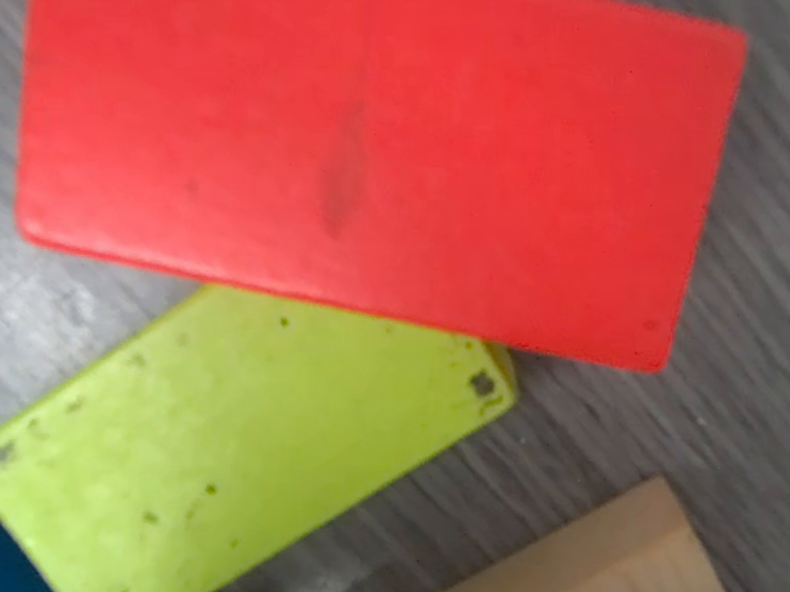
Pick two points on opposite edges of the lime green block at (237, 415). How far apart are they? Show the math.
Actual size ≈ 2.9 cm
Edge pixels: (172, 310), (309, 531)
Size in pixels = √((309 − 172)² + (531 − 310)²) = 260 px
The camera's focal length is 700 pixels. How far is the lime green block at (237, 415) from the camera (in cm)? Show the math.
Distance from the camera = focal length × actual size ÷ size in pixels = 700 × 2.9 ÷ 260 = 7.8 cm
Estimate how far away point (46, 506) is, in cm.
8.2
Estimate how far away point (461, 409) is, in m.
0.080
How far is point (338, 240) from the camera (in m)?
0.061
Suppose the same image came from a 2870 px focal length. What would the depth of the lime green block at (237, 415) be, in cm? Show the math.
Distance from the camera = focal length × actual size ÷ size in pixels = 2870 × 2.9 ÷ 260 = 32.0 cm
